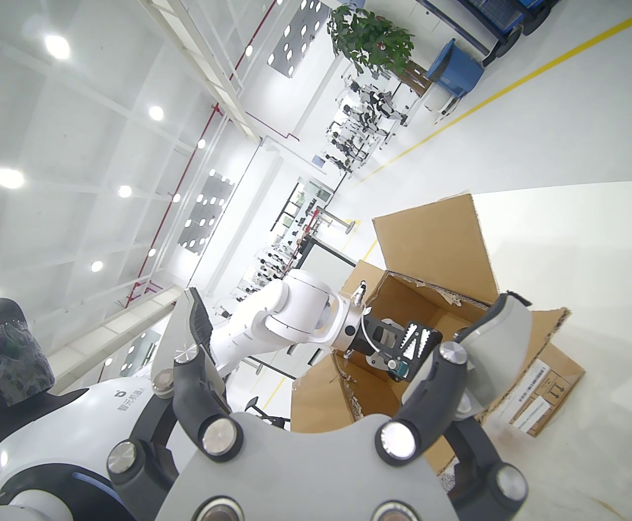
**Which lies at the greater depth: the box @ (434, 246) or the spot at pixel (368, 143)?**
In this photo, of the box @ (434, 246) and the spot at pixel (368, 143), the more distant one is the spot at pixel (368, 143).

**Identify whichever of the spot at pixel (129, 334) and the spot at pixel (67, 272) lies farther from the camera.**
Between the spot at pixel (129, 334) and the spot at pixel (67, 272), the object deeper in the scene is the spot at pixel (129, 334).

**Next, the distance between the spot at pixel (390, 102) and the box @ (434, 246).**
The estimated distance from the box @ (434, 246) to the spot at pixel (390, 102) is 471 centimeters.

**How far back from the lens is the spot at pixel (315, 166)?**
The depth of the spot at pixel (315, 166) is 495 centimeters.

